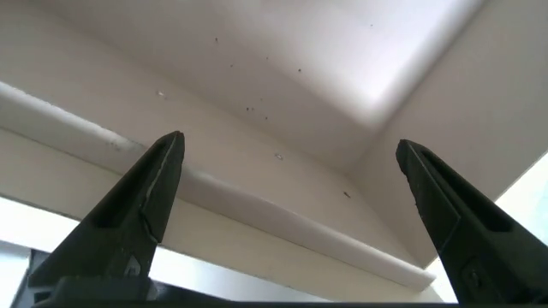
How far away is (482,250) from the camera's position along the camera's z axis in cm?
8.3

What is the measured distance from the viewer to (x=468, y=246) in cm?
8.9

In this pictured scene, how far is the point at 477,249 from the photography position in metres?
0.085

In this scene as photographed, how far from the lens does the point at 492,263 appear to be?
0.078 meters

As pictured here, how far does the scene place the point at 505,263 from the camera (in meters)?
0.074
